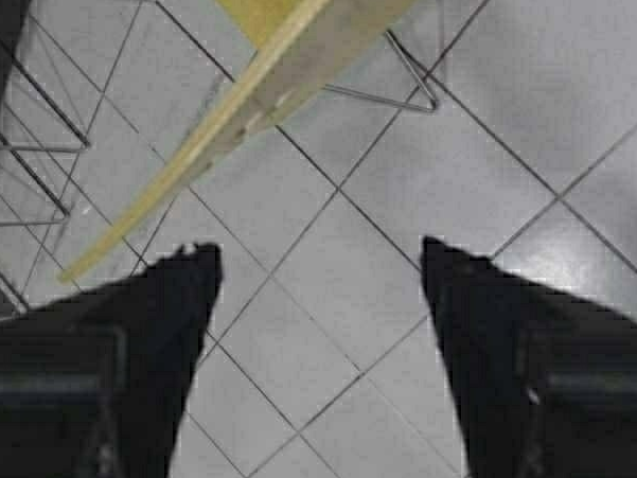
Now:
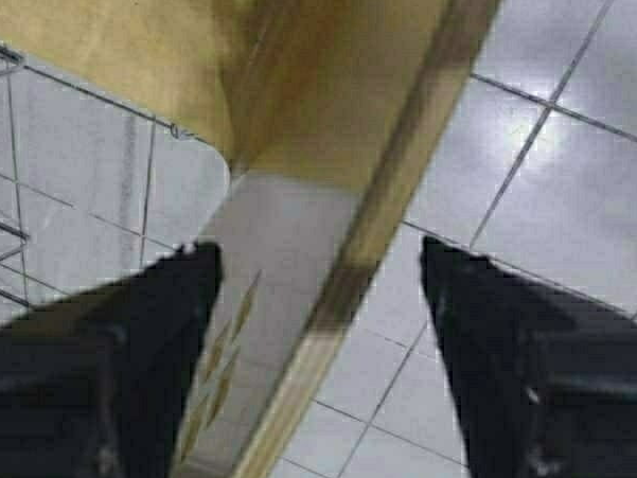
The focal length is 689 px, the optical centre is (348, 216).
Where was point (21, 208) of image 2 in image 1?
[96, 117]
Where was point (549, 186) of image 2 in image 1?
[533, 267]
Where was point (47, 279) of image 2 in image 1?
[87, 188]
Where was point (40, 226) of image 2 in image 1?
[104, 140]
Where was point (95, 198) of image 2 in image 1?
[159, 133]
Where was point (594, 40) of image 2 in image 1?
[611, 155]
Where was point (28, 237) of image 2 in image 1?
[88, 144]
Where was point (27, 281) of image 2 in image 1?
[68, 183]
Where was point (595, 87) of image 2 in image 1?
[599, 195]
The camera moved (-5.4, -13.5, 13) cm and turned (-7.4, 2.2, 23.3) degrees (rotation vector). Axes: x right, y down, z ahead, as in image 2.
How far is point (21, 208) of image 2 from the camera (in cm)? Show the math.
Same point in image 1: (96, 117)
Lens distortion: small
Corrected for the turn = (96, 117) rotated by (7.4, -2.2, -23.3) degrees = (24, 143)
Shift in y = 143 - 208 = -65 px
Pixels from centre = 143 - 216 = -73 px
Depth = (focal length * move down - pixels from centre * move ahead) / shift = (689 * (-13.5) - (-73) * 13) / (-65) = (-9301.5 - (-949)) / (-65) = -8352.5 / (-65) = 128.5 cm
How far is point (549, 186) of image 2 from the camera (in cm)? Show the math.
Same point in image 1: (533, 267)
Lens distortion: small
Corrected for the turn = (533, 267) rotated by (7.4, -2.2, -23.3) degrees = (494, 108)
Shift in y = 108 - 186 = -78 px
Pixels from centre = 108 - 216 = -108 px
Depth = (focal length * move down - pixels from centre * move ahead) / shift = (689 * (-13.5) - (-108) * 13) / (-78) = (-9301.5 - (-1404)) / (-78) = -7897.5 / (-78) = 101.2 cm
